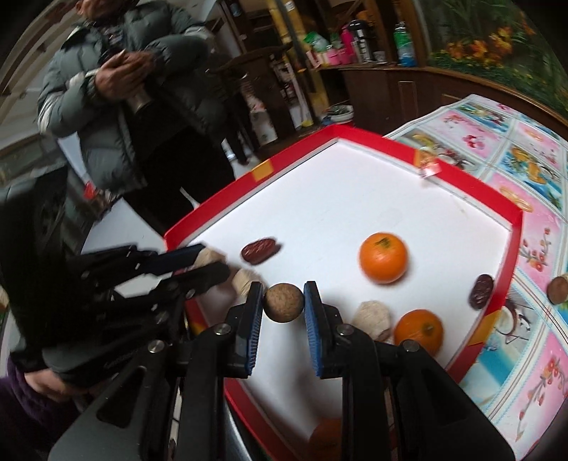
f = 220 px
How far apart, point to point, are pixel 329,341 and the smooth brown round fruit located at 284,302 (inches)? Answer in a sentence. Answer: As the crow flies, pixel 329,341 to the smooth brown round fruit located at 284,302 is 1.6 inches.
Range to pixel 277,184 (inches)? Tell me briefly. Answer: The camera sees pixel 277,184 at a depth of 10.0 inches.
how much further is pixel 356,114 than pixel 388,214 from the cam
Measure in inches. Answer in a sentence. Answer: Taking pixel 388,214 as the reference, pixel 356,114 is farther away by 49.8 inches.
